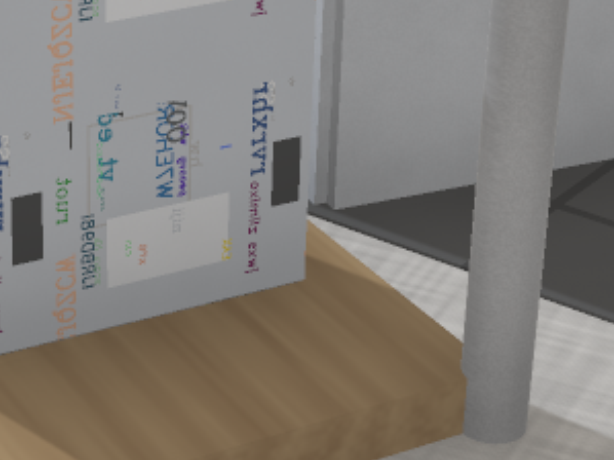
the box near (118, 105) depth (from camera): 447 mm
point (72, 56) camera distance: 436 mm
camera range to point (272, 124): 469 mm
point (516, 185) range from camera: 435 mm
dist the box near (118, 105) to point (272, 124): 39 mm
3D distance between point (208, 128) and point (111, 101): 25 mm
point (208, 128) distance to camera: 461 mm
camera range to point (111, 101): 446 mm
